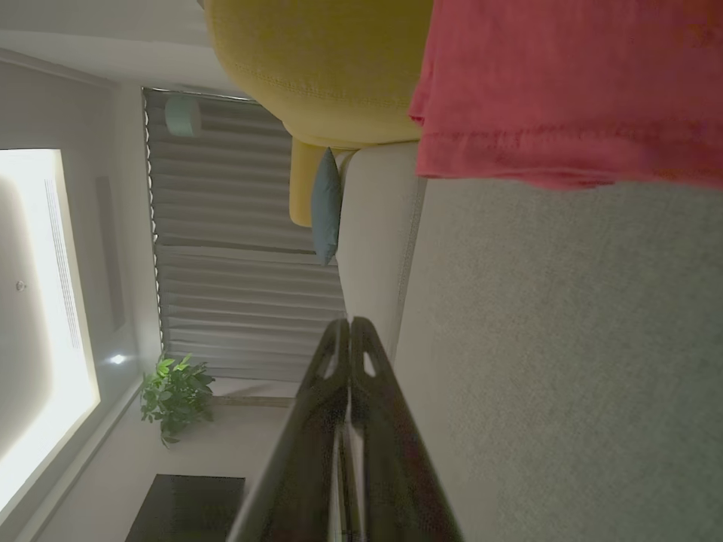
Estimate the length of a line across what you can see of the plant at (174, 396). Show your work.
Physical span ≈ 74.6 cm
Edge pixels: (141, 418), (207, 375)
Apparent span = √((207 - 141)² + (418 - 375)²) = 79 px
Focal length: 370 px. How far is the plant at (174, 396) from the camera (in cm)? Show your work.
Depth = focal length · physical span / apparent span = 370 · 74.6 / 79 = 349.4 cm
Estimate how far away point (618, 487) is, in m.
0.142
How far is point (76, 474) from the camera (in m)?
2.913
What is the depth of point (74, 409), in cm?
311.3
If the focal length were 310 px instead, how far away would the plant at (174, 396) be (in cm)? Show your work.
Depth = focal length · physical span / apparent span = 310 · 74.6 / 79 = 292.7 cm
